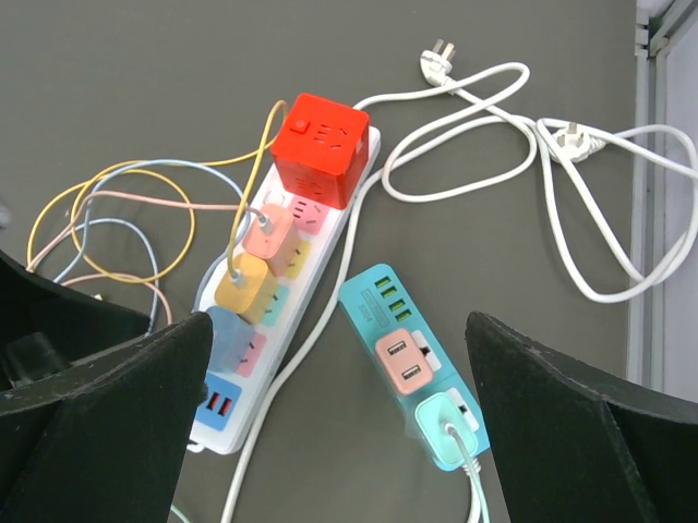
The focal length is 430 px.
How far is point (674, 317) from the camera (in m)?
0.39
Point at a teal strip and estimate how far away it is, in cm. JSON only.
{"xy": [377, 300], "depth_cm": 34.0}
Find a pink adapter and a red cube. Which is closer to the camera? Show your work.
Pink adapter: pixel (400, 362), depth ≈ 27.9 cm
Red cube: pixel (322, 147), depth ≈ 31.7 cm
Compare the depths: 27.9 < 31.7
Answer: pink adapter
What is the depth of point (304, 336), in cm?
36.1
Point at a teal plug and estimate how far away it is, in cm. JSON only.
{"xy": [442, 425], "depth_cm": 26.9}
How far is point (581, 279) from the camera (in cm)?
35.4
